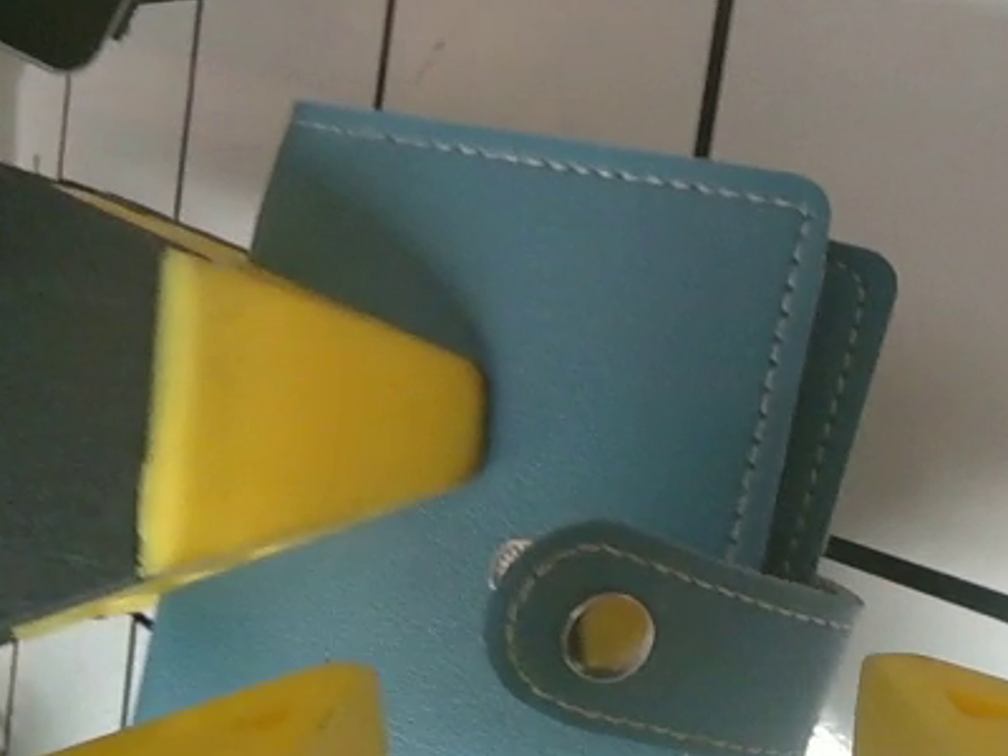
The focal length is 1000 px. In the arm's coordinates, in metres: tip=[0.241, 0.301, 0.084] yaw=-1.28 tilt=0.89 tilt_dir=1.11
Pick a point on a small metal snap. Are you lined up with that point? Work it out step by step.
Small metal snap: at (611, 633)
Going straight down, the gripper lands at: (726, 676)
Gap right in the picture ~ -0.008 m
Gap up in the picture ~ 0.005 m
Picture right, in the arm's axes = (cos(yaw), sin(yaw)) = (cos(-1.28), sin(-1.28)) = (0.287, -0.958)
Picture up, in the arm's axes = (-sin(yaw), cos(yaw)) = (0.958, 0.287)
Move = gap right * picture right + gap up * picture up = -0.008 * (0.287, -0.958) + 0.005 * (0.958, 0.287) = (0.002, 0.009) m
Target = tip + move = (0.241, 0.301) + (0.002, 0.009) = (0.243, 0.310) m
Length of the move = sqrt(0.002**2 + 0.009**2) = 0.009 m
Lined up (within 0.02 m)? 0.009 < 0.02, so yes
